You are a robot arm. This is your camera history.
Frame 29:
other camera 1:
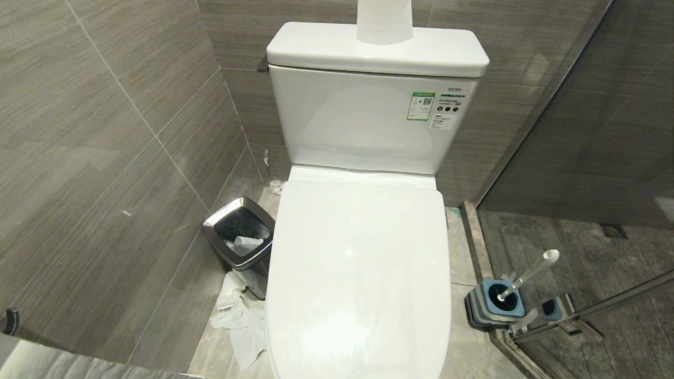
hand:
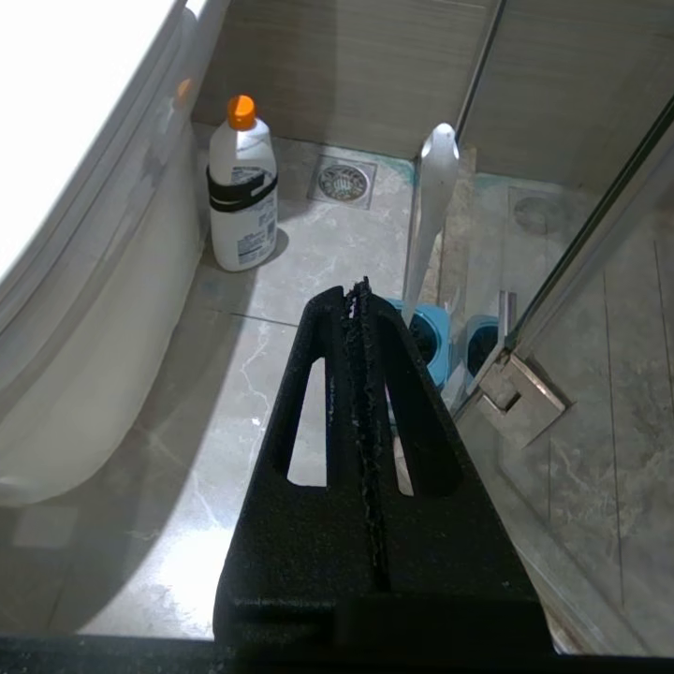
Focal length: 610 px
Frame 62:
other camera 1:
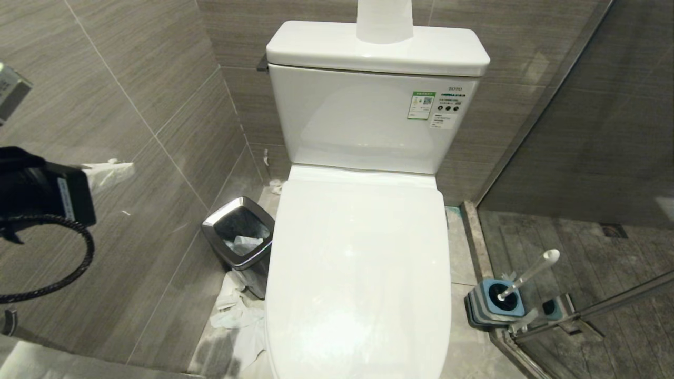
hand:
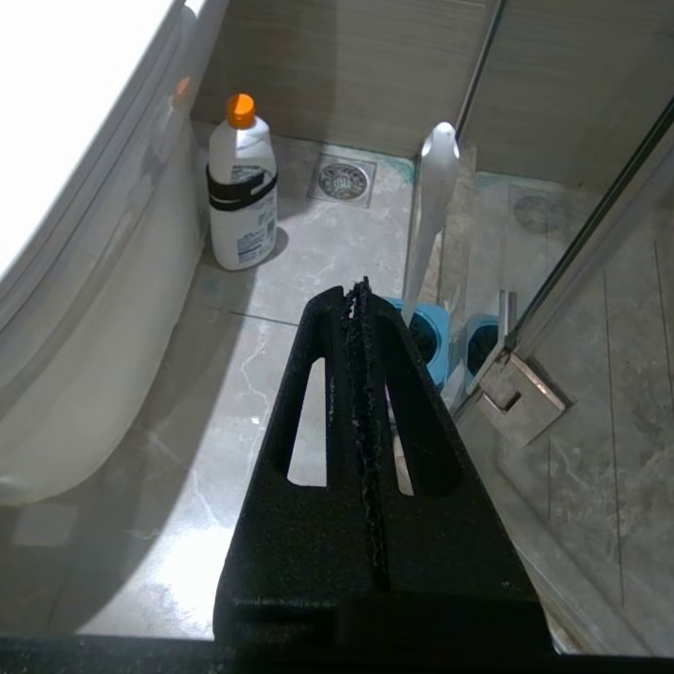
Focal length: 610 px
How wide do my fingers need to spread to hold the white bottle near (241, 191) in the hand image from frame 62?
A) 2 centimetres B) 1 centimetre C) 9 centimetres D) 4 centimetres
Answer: C)
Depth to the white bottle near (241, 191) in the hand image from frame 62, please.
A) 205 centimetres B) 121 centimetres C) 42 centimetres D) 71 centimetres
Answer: D)
